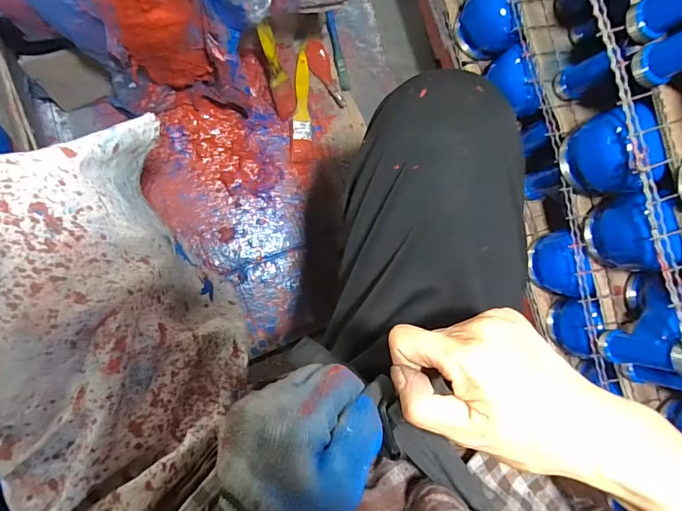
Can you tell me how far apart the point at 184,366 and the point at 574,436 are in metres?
0.260

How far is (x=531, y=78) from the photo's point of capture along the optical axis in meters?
0.570

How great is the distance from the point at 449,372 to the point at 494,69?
1.751 feet

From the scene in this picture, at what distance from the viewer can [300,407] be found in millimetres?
224

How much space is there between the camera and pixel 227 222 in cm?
65.8

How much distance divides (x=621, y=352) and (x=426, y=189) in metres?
0.395

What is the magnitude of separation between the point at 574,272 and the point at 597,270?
0.027 metres

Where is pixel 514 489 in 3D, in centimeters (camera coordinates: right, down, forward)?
(12.1, 16.5, 30.4)

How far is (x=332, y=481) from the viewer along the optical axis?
0.708 ft

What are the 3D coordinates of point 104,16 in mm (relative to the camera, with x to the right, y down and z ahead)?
(-243, -246, 415)

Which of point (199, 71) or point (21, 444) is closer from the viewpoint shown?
point (21, 444)

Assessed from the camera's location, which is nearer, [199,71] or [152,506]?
[152,506]

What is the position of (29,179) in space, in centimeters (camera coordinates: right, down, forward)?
(-19.9, -4.9, 25.4)

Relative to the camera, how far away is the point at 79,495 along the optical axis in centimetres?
25.1

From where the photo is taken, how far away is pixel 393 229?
33.2 centimetres

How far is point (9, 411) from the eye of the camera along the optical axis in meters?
0.248

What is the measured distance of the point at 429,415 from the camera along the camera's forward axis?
22.4 cm

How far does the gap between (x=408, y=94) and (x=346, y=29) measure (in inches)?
19.45

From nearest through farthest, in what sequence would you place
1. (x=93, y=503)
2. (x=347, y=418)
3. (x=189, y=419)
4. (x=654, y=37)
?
(x=347, y=418)
(x=93, y=503)
(x=189, y=419)
(x=654, y=37)

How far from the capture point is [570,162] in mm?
521

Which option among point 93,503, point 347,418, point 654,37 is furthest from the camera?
point 654,37

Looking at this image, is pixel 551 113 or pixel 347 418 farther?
pixel 551 113

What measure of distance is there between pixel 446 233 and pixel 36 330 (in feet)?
0.901
